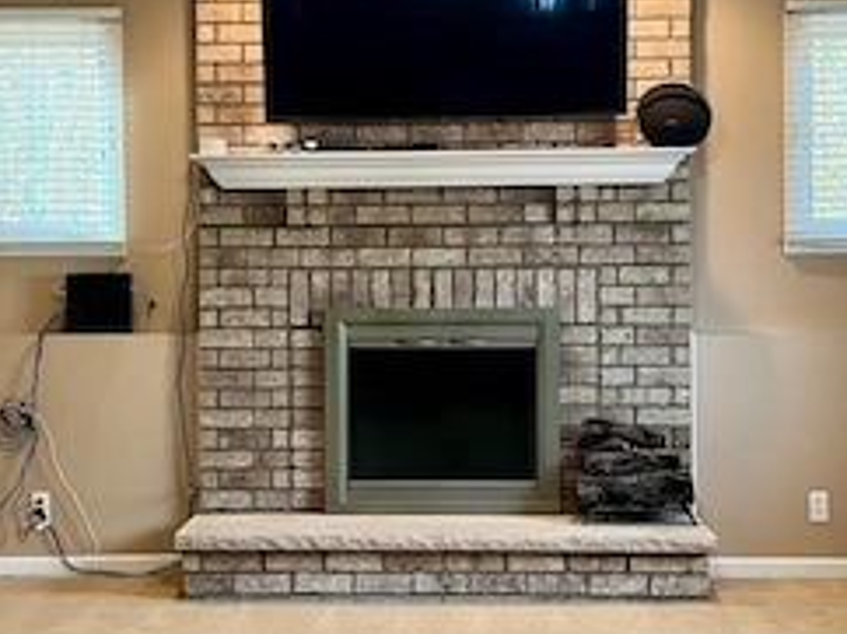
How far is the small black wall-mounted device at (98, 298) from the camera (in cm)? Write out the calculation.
Opposite edges: (61, 302), (134, 302)
True span ≈ 29.2 cm
Span in pixels = 134 − 61 = 73 px
Focal length ≈ 1460 px
Depth = focal length × true span ÷ span in pixels = 1460 × 29.2 ÷ 73 = 584.0 cm
